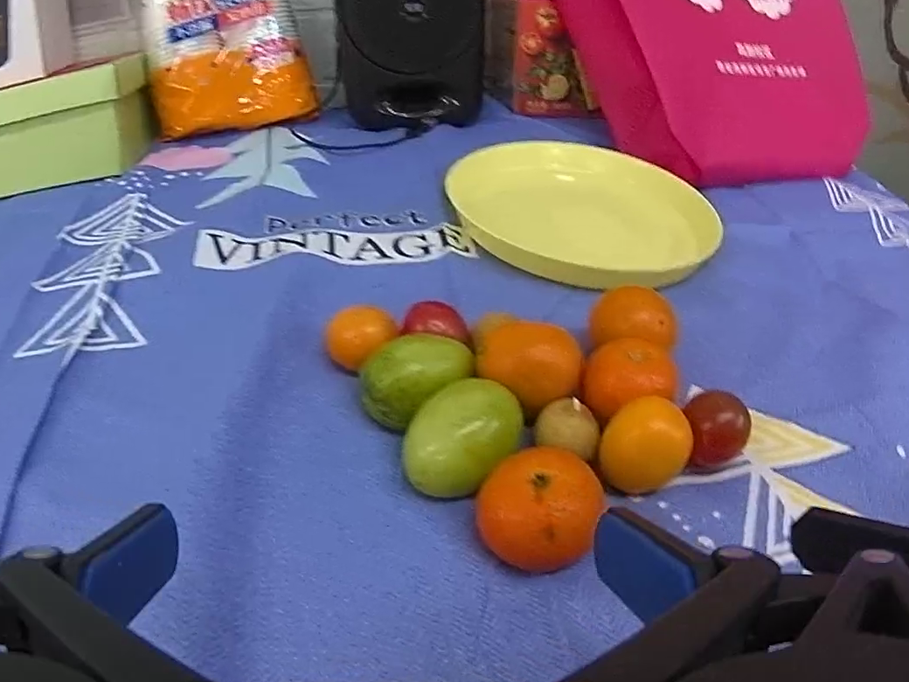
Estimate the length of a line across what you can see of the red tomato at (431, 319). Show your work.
True size ≈ 2.7 cm
Edge pixels: (406, 315), (465, 326)
Apparent size = √((465 - 406)² + (326 - 315)²) = 60 px
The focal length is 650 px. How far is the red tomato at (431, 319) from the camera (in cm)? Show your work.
Distance from the camera = focal length · true size / apparent size = 650 · 2.7 / 60 = 29.3 cm
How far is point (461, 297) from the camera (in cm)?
34.1
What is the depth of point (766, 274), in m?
0.358
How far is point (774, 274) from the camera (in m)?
0.358
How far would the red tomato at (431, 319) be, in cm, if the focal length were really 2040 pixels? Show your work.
Distance from the camera = focal length · true size / apparent size = 2040 · 2.7 / 60 = 91.8 cm
